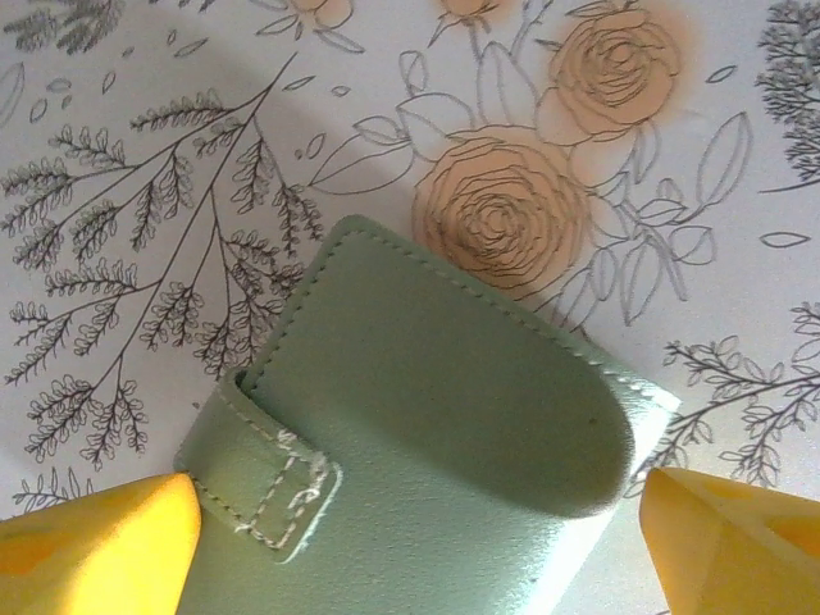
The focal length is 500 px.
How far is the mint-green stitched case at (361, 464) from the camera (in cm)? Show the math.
True size ≈ 7.9 cm
Opposite edges: (224, 381), (564, 589)
Size in pixels = √((564 - 224)² + (589 - 381)²) = 399 px
Depth = focal length · true size / size in pixels = 500 · 7.9 / 399 = 9.9 cm
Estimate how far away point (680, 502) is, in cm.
8.2
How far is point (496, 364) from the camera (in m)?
0.095
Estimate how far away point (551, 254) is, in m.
0.110
